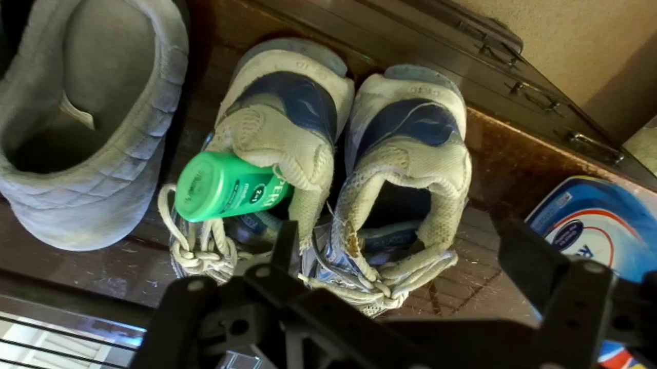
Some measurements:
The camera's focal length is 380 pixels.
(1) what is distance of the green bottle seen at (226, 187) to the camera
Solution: About 19.2 centimeters from the camera.
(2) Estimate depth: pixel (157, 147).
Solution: I'd estimate 28.1 centimeters.
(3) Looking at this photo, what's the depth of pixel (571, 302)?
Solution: Its depth is about 9.1 centimeters.
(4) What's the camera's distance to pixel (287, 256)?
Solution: Estimated at 12.7 centimeters.
